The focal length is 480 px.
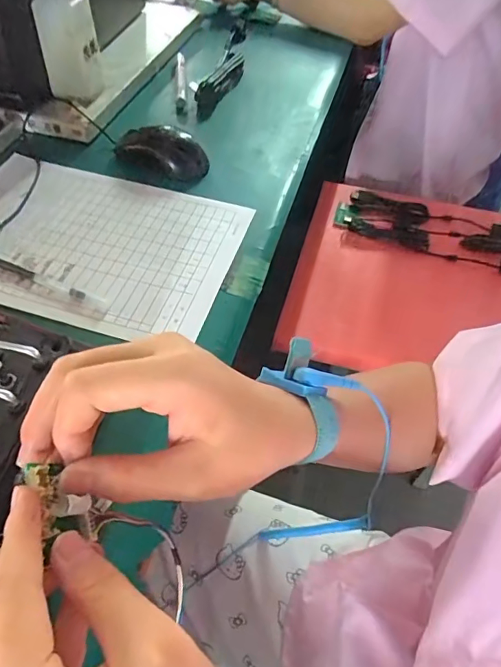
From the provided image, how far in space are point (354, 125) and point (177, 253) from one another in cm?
77.5

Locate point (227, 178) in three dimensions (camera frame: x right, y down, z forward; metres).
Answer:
(-0.027, -0.175, 0.548)

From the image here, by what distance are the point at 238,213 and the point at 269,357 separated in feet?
0.855

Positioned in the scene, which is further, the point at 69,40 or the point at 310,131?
the point at 310,131

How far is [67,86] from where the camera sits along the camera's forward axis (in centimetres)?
57.1

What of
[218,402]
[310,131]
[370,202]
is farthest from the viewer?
[370,202]

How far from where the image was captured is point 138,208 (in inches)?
19.82

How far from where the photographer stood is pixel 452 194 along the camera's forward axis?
0.983 meters

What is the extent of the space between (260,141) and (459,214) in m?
0.471

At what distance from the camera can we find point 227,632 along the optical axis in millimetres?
454

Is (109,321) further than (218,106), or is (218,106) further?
(218,106)

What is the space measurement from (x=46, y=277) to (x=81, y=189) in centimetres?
13.5

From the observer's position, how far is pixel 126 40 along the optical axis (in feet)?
2.321

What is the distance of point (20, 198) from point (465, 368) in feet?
1.488

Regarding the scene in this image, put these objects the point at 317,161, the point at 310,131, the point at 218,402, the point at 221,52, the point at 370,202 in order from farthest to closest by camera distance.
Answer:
the point at 317,161 > the point at 370,202 > the point at 221,52 > the point at 310,131 > the point at 218,402

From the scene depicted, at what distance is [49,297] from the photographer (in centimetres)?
42.0

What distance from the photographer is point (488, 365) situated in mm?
312

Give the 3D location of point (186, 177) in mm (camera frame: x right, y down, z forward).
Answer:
(-71, -173, 535)

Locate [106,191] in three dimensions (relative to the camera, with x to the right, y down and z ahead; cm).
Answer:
(-15.7, -15.4, 51.8)

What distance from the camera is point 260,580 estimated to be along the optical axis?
17.91 inches

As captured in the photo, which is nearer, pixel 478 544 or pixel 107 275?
pixel 478 544

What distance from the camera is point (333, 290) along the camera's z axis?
77.8 centimetres

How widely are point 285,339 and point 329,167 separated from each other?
0.595m
